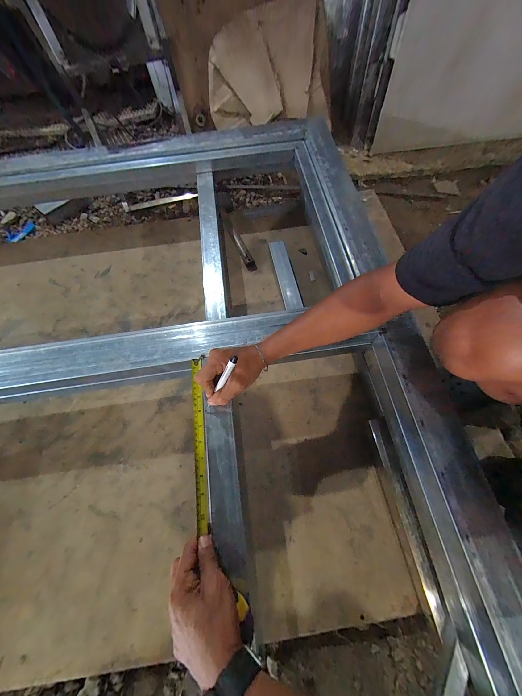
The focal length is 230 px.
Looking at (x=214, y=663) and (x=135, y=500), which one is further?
(x=135, y=500)

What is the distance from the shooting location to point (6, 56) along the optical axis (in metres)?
1.103

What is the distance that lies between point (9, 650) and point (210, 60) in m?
1.719

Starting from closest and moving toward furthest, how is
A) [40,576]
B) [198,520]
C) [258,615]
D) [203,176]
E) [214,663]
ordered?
[214,663] → [198,520] → [258,615] → [40,576] → [203,176]

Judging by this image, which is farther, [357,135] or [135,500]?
[357,135]

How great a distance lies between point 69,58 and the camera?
67.0cm

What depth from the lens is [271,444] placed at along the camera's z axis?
0.546m

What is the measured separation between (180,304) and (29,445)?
0.517 metres

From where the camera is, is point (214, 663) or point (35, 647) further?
point (35, 647)

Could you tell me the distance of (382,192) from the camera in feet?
2.944

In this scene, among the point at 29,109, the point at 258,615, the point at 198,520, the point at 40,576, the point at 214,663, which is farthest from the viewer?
the point at 29,109

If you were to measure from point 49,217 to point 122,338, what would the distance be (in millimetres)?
869

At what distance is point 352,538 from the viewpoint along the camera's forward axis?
1.549 feet

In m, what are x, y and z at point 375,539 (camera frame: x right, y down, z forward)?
(0.234, 0.391, 0.469)

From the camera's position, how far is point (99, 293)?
0.745 metres

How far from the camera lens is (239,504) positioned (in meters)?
0.355

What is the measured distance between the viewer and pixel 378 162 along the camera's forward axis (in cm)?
92.5

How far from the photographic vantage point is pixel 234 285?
73.8cm

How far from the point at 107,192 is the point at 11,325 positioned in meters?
0.614

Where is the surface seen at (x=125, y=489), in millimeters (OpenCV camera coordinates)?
(-308, 320, 521)

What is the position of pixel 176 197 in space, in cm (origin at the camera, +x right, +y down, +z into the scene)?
(-34.3, -61.3, 93.7)

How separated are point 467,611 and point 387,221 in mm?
989

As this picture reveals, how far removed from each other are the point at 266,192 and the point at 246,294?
514mm
